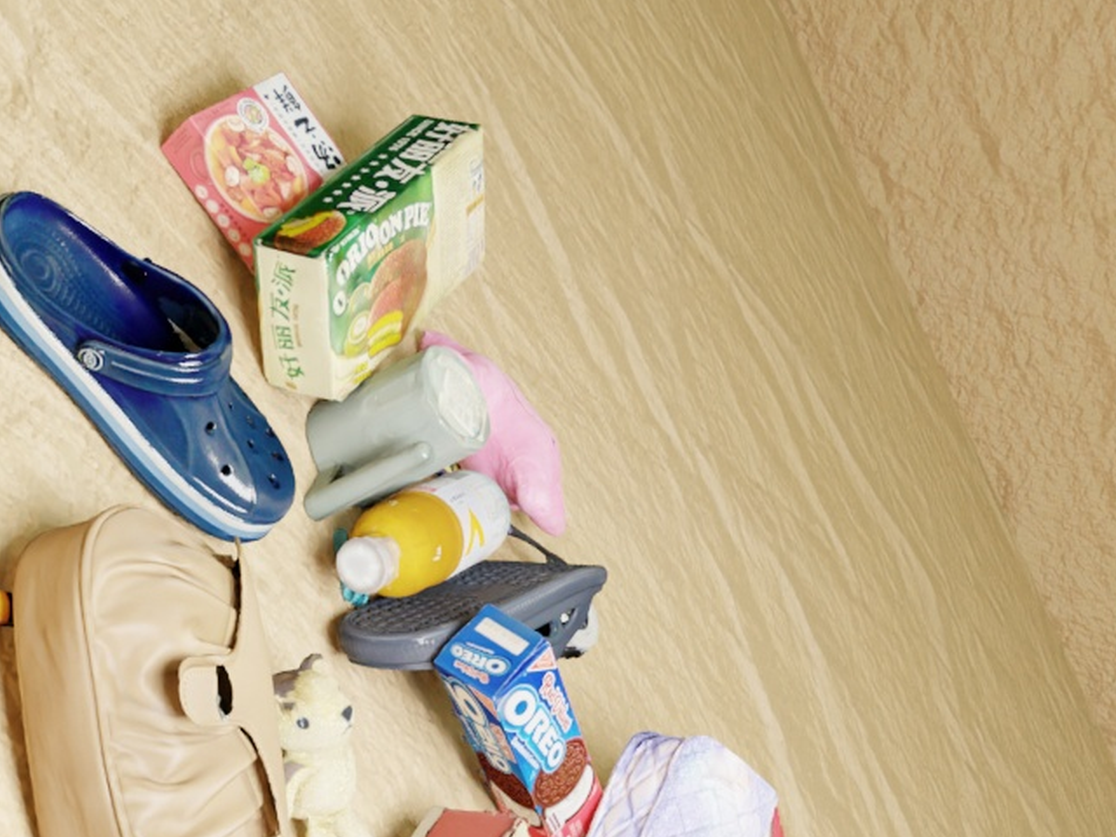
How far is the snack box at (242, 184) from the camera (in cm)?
113.3
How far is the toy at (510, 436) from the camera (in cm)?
125.8
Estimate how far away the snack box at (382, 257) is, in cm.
113.7
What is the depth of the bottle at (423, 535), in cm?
109.9
